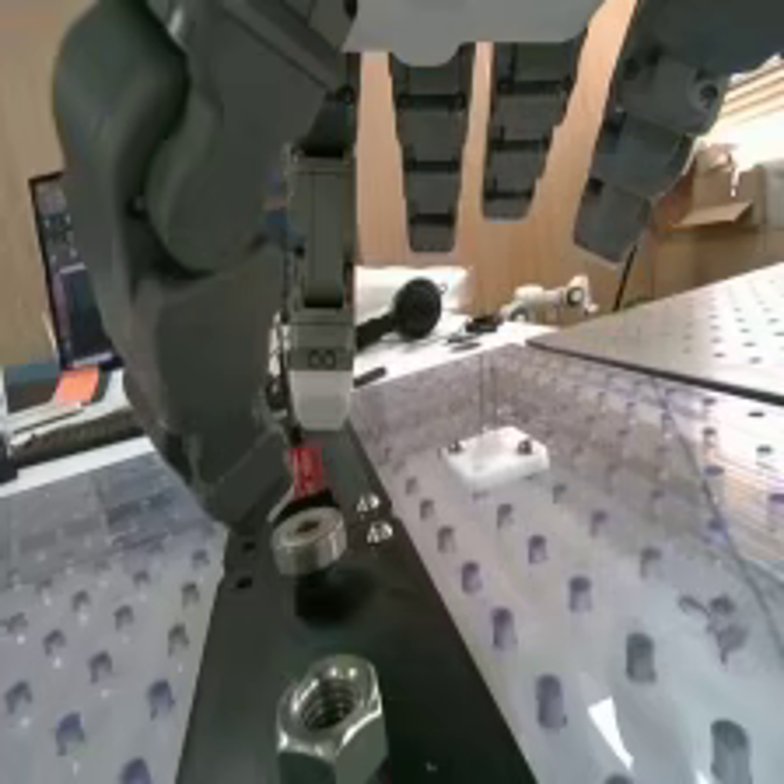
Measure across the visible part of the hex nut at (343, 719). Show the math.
Real span ~ 1.9 cm
Opposite edges: (278, 719), (383, 719)
Span in pixels = 383 - 278 = 105 px
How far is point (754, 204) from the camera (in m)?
2.44
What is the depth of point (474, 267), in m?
2.68
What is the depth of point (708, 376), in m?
0.27
